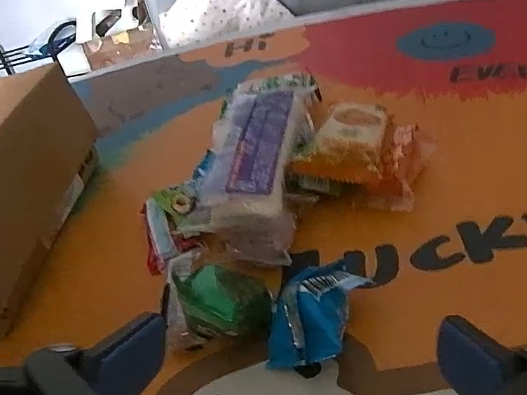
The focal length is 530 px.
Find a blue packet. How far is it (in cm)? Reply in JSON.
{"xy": [307, 319], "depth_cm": 23.3}
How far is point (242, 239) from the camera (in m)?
0.288
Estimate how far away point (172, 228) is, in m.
0.325
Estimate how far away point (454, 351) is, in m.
0.114
